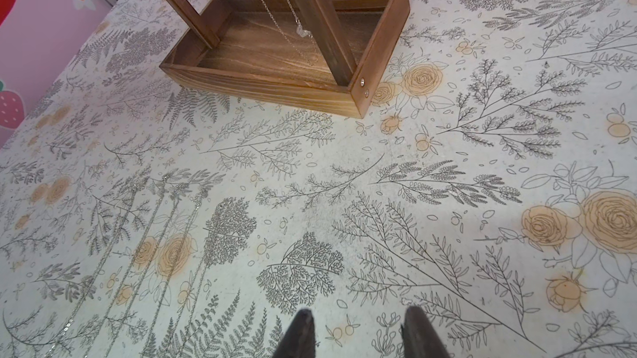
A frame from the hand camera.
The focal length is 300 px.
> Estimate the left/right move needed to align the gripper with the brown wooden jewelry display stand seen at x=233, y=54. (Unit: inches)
left 7.0
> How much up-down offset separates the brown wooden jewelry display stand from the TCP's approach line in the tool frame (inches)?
up 0.8
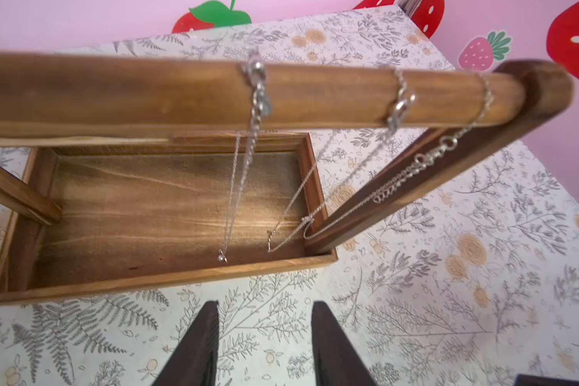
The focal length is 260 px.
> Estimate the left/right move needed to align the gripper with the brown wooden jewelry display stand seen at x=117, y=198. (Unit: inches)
left 6.6
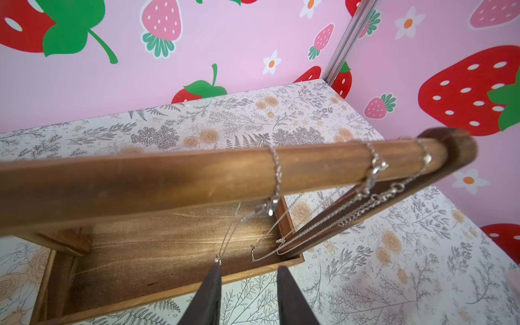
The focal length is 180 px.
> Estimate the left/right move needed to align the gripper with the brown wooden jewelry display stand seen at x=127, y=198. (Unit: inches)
left 1.3
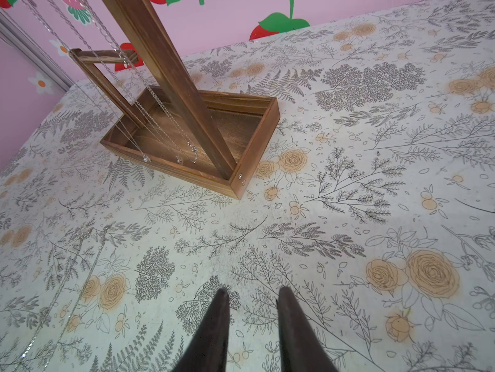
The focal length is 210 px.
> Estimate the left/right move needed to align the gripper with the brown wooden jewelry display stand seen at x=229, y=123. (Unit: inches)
left 1.6
